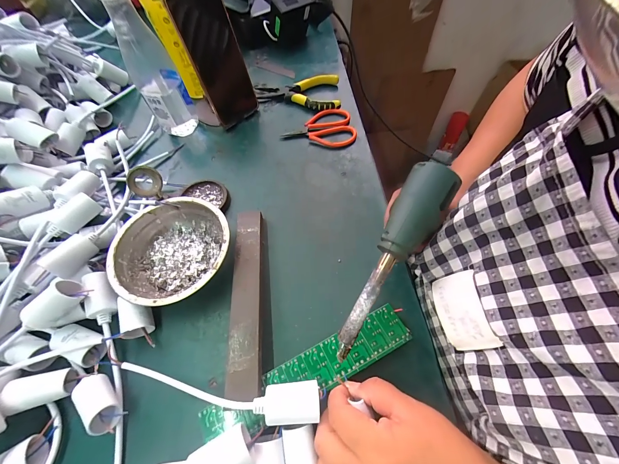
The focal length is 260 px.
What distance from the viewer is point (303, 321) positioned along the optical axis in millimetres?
283

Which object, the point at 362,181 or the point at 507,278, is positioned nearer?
the point at 507,278

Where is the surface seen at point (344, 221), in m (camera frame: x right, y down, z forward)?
(0.044, -0.013, 0.333)

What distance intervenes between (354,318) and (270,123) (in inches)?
13.45

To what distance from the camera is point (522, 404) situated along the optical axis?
16.2 centimetres

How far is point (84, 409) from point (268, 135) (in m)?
0.380

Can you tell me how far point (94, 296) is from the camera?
0.866ft

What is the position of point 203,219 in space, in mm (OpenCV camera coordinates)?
(-133, -15, 329)

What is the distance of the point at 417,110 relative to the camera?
865 mm

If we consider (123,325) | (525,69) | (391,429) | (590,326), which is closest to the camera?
(590,326)

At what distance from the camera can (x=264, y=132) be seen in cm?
42.4

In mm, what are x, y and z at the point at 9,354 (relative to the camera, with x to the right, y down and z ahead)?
(-283, 115, 248)

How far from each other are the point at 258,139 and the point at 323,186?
140 mm

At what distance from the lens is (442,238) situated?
22.1 cm

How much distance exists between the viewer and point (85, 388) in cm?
23.3

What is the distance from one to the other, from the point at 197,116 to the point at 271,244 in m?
0.283

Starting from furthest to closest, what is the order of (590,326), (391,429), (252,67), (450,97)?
(450,97) → (252,67) → (391,429) → (590,326)

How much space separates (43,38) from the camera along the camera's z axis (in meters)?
0.399

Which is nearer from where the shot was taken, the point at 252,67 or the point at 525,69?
the point at 525,69

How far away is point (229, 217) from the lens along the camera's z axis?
0.347 metres

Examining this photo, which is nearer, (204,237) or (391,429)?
(391,429)

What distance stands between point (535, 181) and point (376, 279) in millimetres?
126

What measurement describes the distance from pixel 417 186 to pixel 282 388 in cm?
20.5
